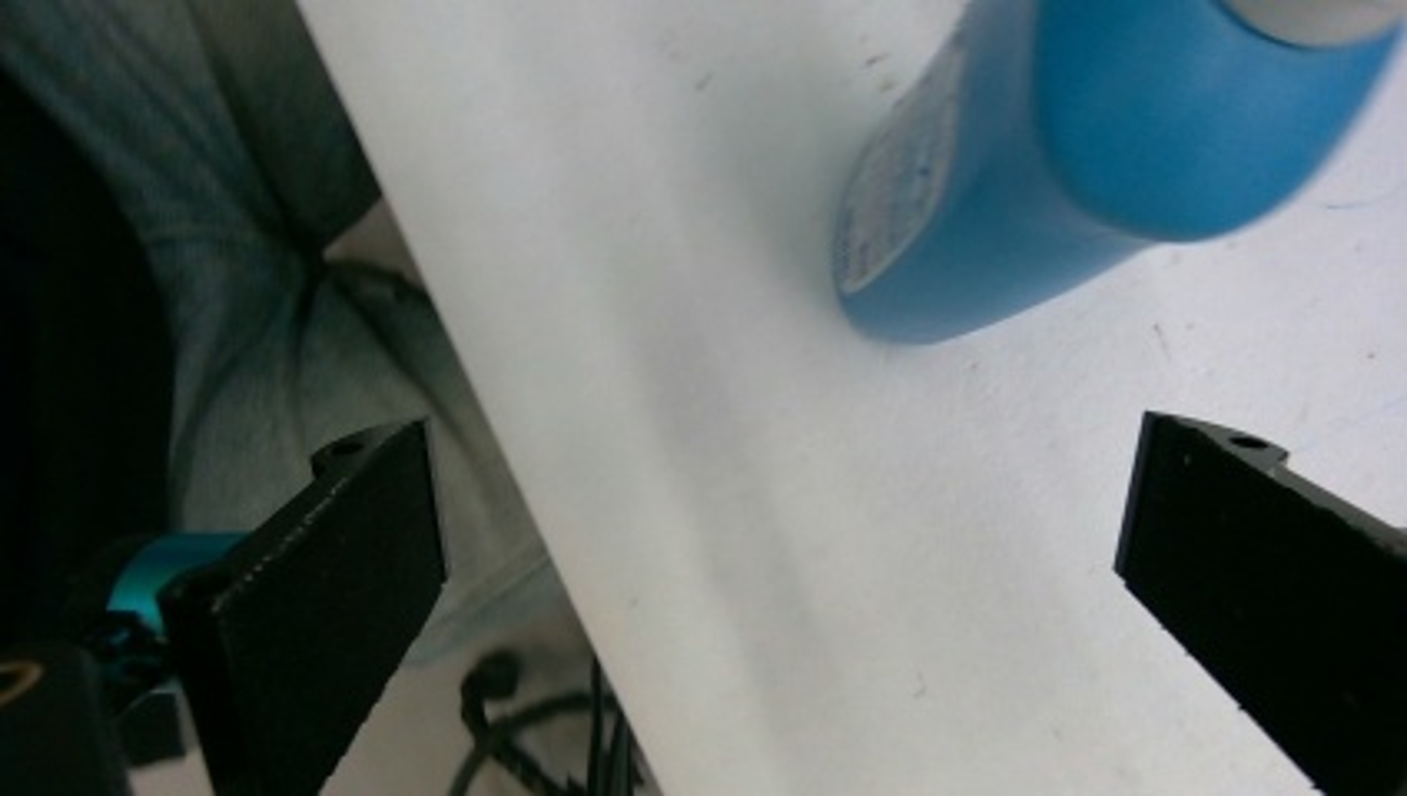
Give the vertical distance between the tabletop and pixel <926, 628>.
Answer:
Roughly 0.0 inches.
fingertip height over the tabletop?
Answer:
Roughly 5.9 inches.
